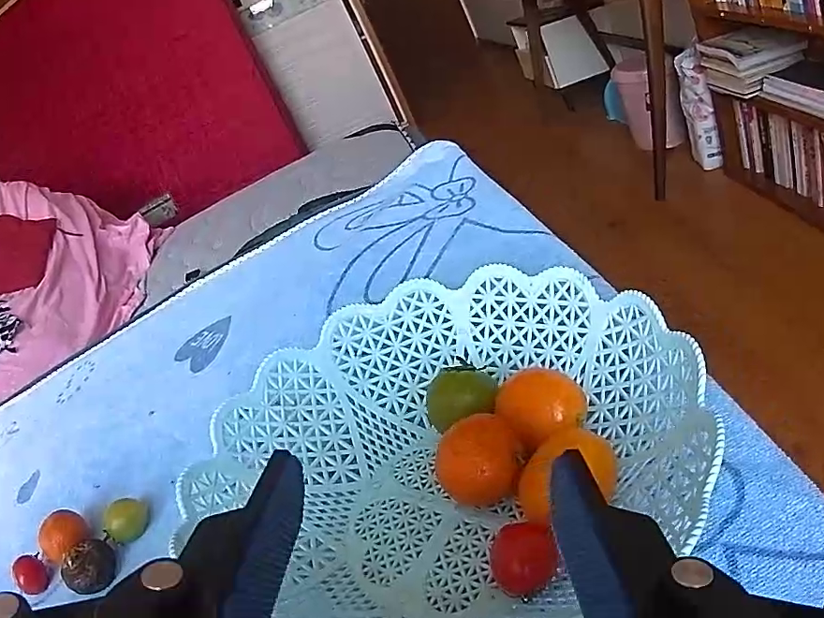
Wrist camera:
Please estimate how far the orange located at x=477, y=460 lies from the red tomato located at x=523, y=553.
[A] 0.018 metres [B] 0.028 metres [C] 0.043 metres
C

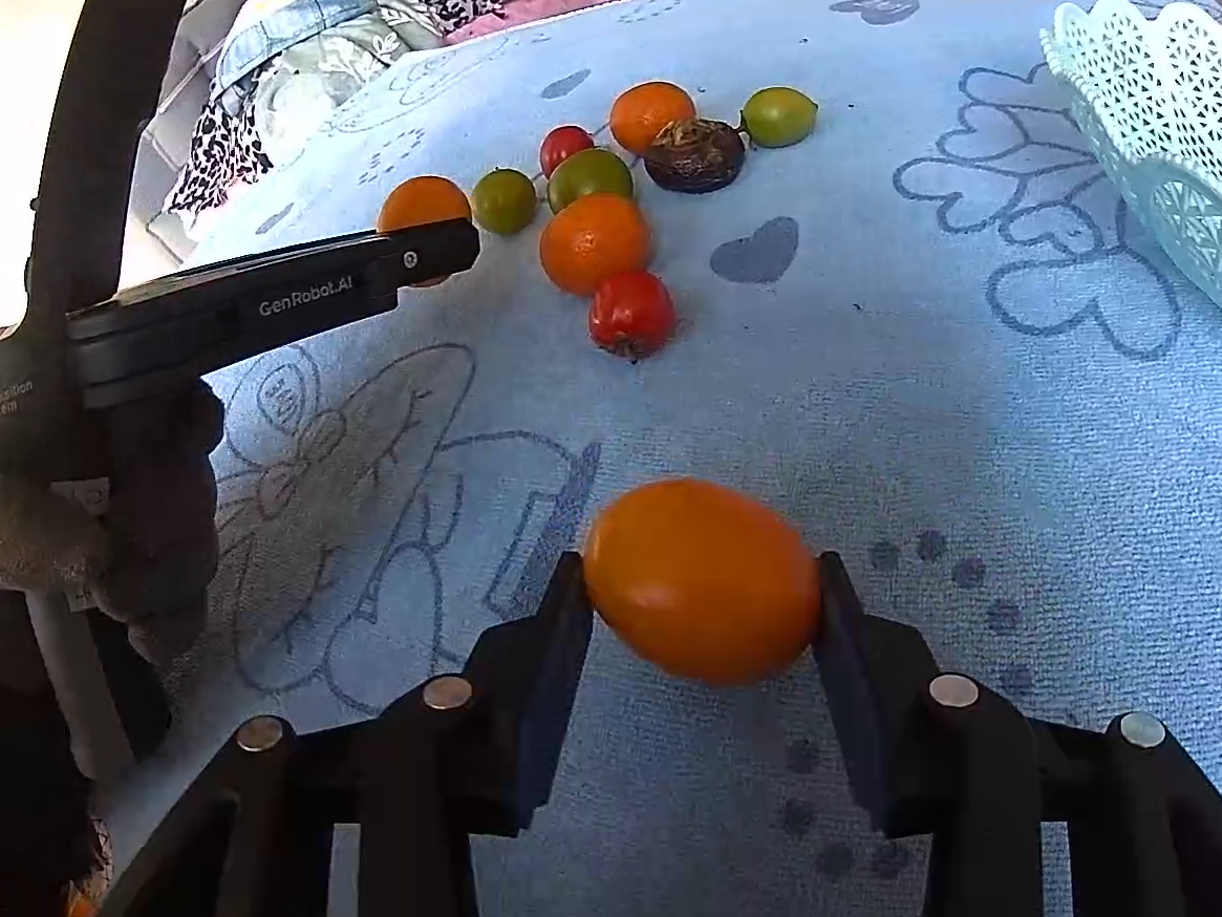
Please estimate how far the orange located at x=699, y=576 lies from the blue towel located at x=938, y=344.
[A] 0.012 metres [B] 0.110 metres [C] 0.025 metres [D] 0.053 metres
B

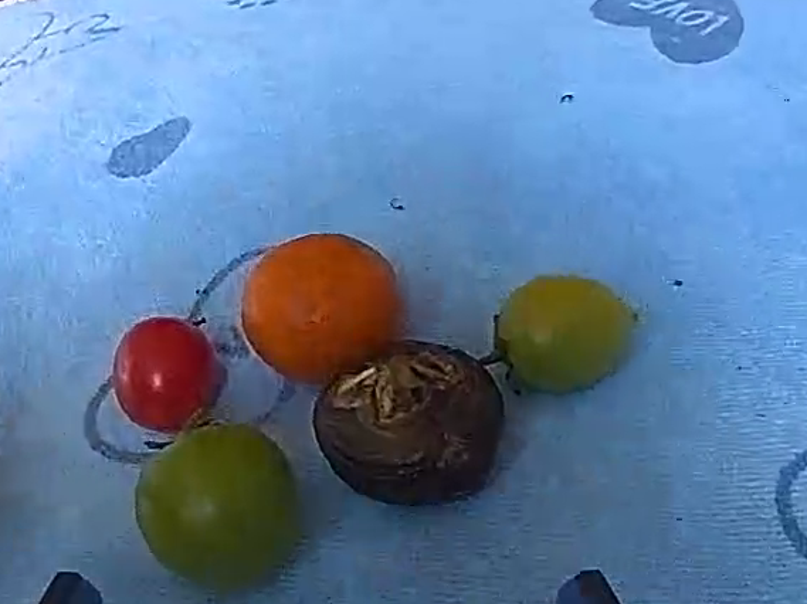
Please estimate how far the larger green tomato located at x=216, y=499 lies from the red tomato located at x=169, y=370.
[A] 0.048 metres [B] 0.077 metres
A

